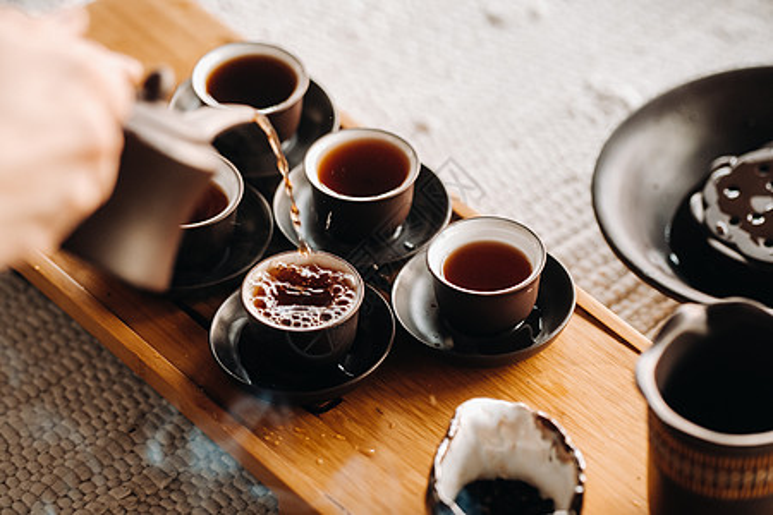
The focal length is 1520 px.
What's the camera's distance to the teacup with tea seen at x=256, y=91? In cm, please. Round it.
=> 85
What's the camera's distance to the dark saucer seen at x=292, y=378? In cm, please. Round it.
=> 73
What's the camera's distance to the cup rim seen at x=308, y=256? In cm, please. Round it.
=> 74
